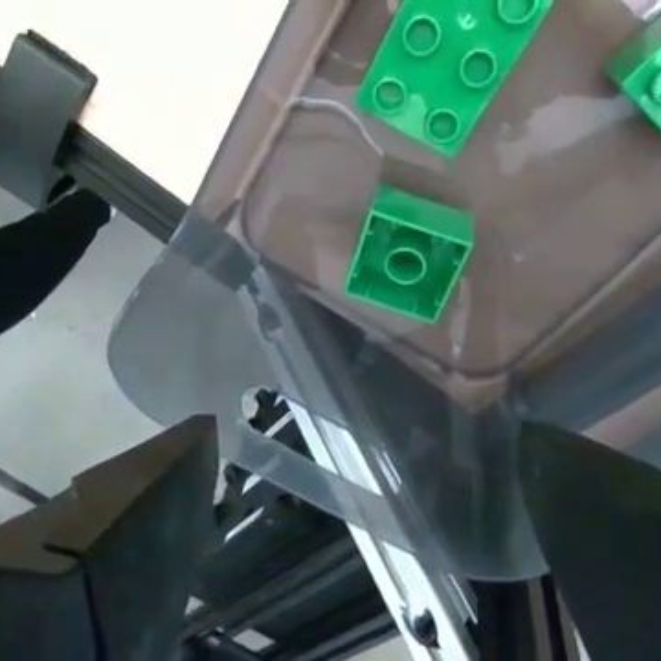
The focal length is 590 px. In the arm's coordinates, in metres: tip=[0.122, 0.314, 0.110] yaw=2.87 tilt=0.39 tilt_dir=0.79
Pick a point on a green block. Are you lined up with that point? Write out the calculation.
Green block: at (415, 241)
Spot straight below the gripper: (419, 178)
Gap right in the picture ≈ 0.001 m
Gap up in the picture ≈ -0.011 m
Picture right, in the arm's axes = (cos(yaw), sin(yaw)) = (cos(2.87), sin(2.87)) = (-0.963, 0.268)
Picture up, in the arm's axes = (-sin(yaw), cos(yaw)) = (-0.268, -0.963)
Move = gap right × picture right + gap up × picture up = 0.001 × (-0.963, 0.268) + (-0.011) × (-0.268, -0.963) = (0.002, 0.011) m
Target = tip + move = (0.122, 0.314) + (0.002, 0.011) = (0.124, 0.325) m
Distance to move = √(0.002² + 0.011²) = 0.011 m
Lined up (within 0.02 m)? 0.011 < 0.02, so yes
